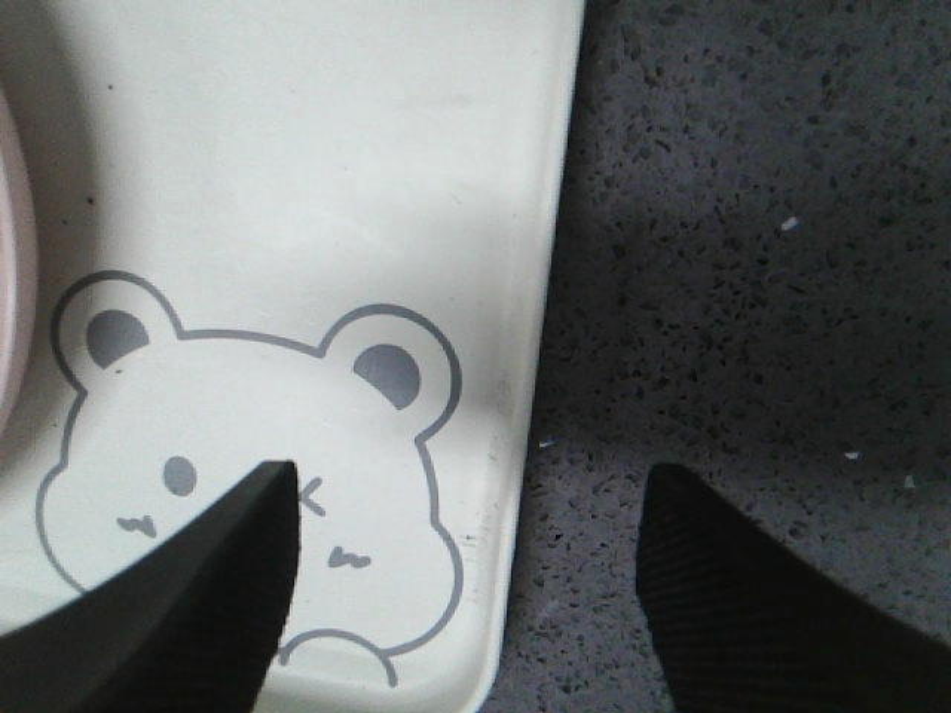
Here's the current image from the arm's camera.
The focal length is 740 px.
### If I want the fingers aimed exactly at the tray @ 294,196, how do I shift them without going forward (cm)?
Left by 4.0 cm and up by 3.9 cm.

### left or right of the jaws: the printed bear
Left.

### How far ahead of the fingertips is the tray @ 294,196, measured along the gripper's pointing direction (cm)?
6.6 cm.

